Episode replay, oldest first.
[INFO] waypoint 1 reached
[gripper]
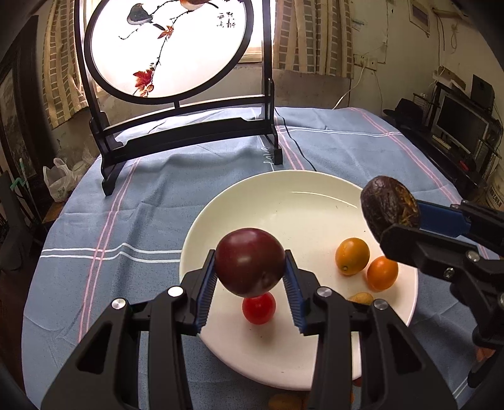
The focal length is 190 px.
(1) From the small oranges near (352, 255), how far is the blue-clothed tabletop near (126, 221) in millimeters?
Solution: Approximately 298 mm.
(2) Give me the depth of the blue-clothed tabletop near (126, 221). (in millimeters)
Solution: Approximately 250 mm.
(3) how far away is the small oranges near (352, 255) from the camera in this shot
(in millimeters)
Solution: Approximately 165 mm.
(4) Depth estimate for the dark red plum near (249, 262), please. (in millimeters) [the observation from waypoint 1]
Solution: Approximately 95 mm.
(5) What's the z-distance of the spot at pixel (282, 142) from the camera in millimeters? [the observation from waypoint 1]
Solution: Approximately 399 mm.
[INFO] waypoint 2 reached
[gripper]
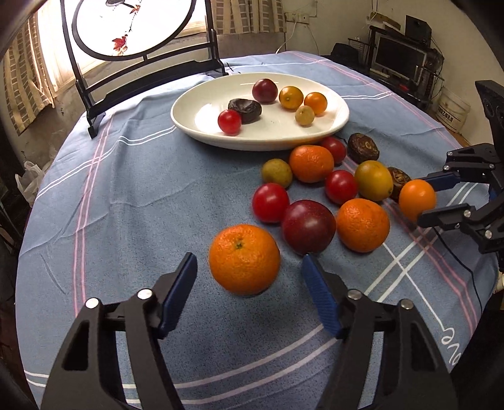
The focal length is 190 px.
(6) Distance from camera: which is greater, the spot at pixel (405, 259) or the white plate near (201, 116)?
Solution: The white plate near (201, 116).
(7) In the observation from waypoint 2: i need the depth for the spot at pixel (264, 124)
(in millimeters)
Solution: Approximately 240 mm.
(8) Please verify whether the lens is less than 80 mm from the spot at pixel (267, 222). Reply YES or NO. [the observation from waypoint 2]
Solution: NO.
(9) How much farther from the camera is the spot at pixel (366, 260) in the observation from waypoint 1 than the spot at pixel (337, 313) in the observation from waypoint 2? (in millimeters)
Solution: 100 mm.
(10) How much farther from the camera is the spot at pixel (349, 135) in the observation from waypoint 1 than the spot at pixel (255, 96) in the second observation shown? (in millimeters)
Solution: 162 mm.
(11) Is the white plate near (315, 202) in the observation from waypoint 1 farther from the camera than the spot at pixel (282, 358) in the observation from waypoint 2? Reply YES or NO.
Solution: YES.
